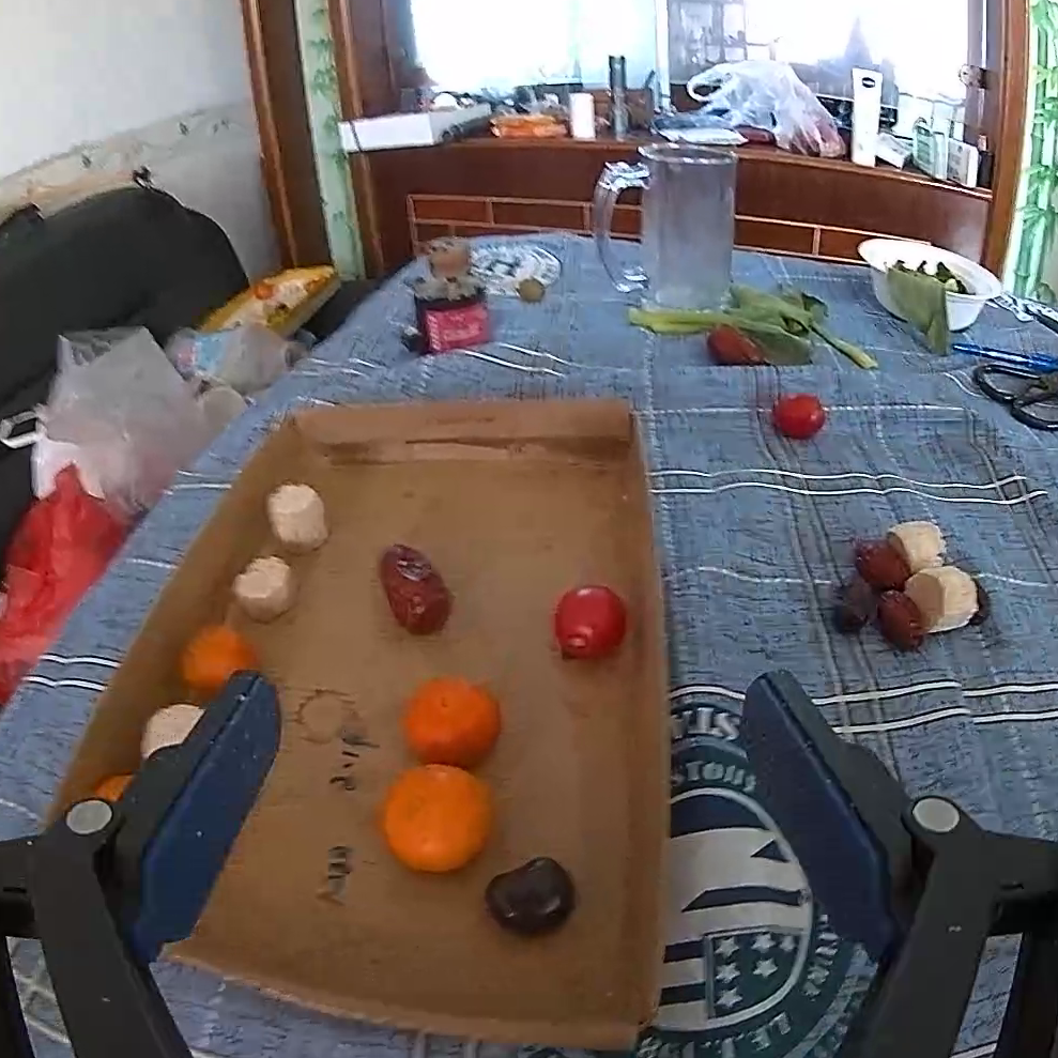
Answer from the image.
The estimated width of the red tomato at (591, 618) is 1.1 inches.
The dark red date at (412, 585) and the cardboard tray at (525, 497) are 3.8 inches apart.
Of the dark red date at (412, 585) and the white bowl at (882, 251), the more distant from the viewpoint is the white bowl.
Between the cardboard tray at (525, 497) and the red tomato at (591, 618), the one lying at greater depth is the cardboard tray.
